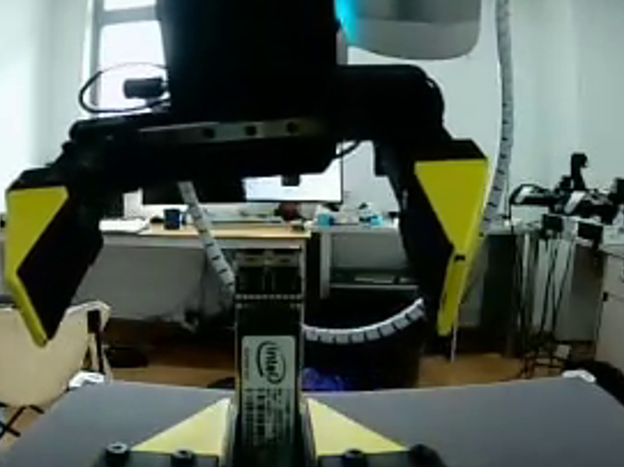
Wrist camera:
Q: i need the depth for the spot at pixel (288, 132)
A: approximately 6.8 in
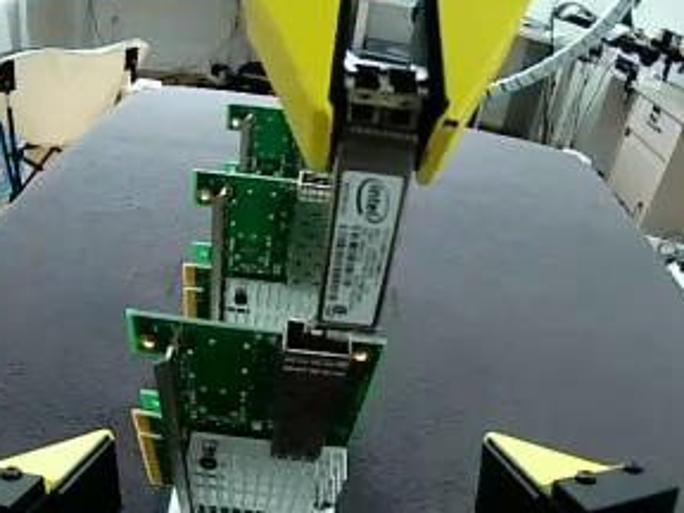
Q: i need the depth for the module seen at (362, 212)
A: approximately 3.7 in
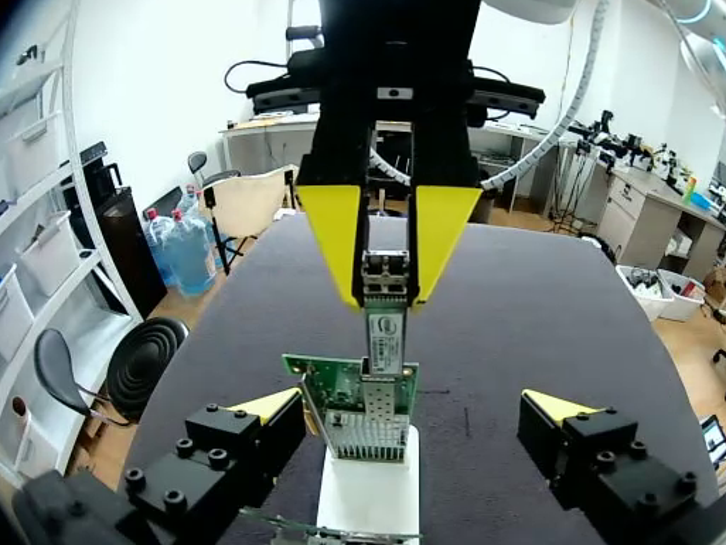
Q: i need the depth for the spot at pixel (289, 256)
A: approximately 18.8 in
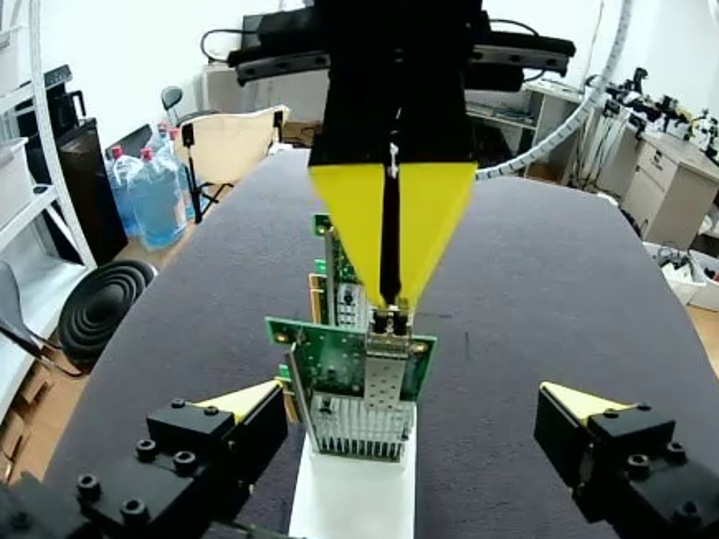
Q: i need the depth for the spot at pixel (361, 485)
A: approximately 7.8 in
